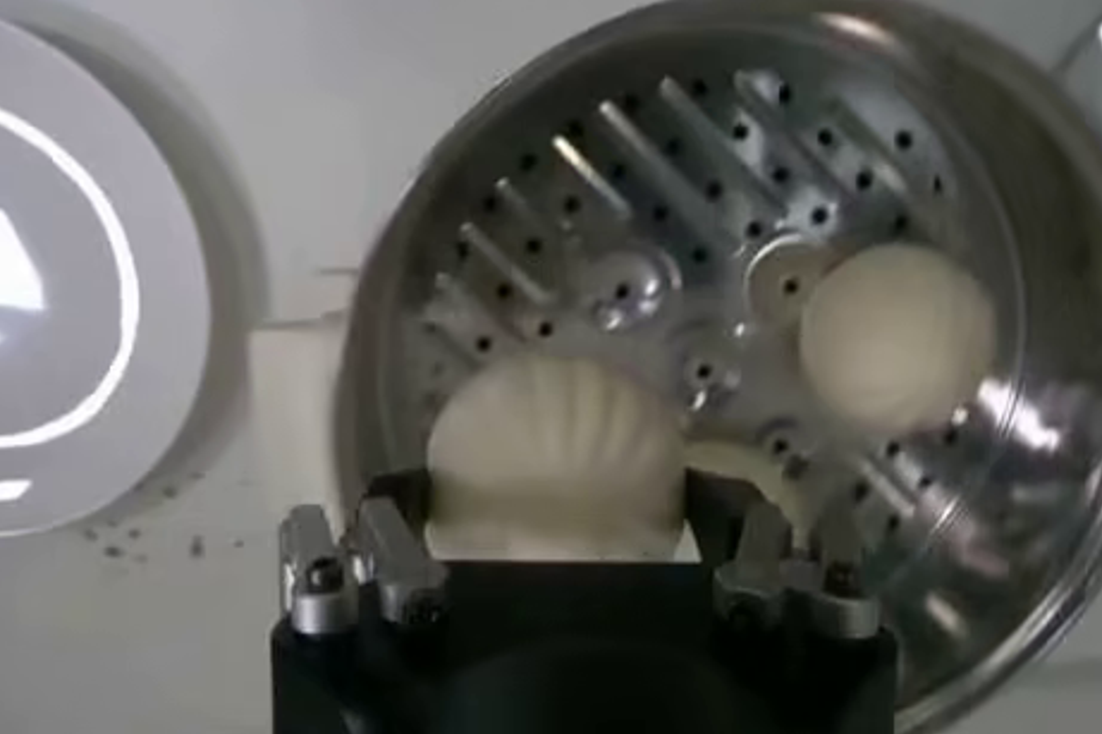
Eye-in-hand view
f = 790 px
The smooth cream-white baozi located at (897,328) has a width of 7.5 cm.
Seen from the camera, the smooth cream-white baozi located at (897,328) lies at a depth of 30.4 cm.
